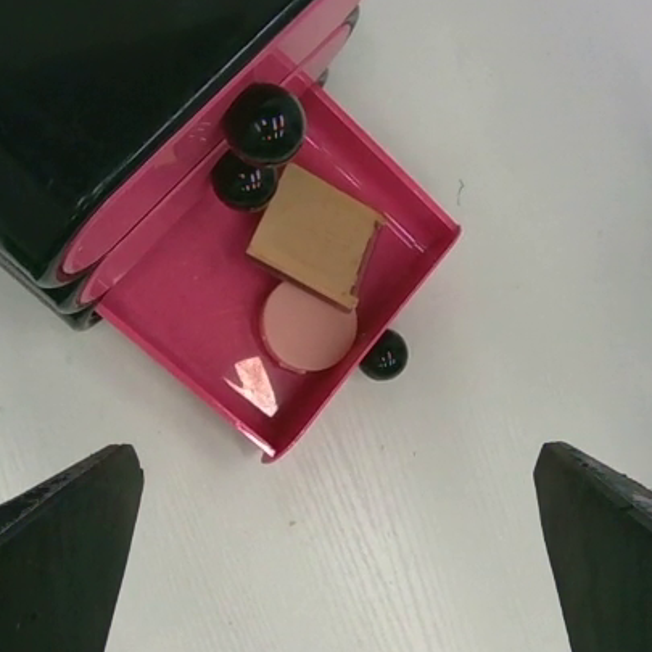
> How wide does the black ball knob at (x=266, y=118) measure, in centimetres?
2.9 centimetres
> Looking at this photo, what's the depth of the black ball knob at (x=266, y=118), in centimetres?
25.1 centimetres
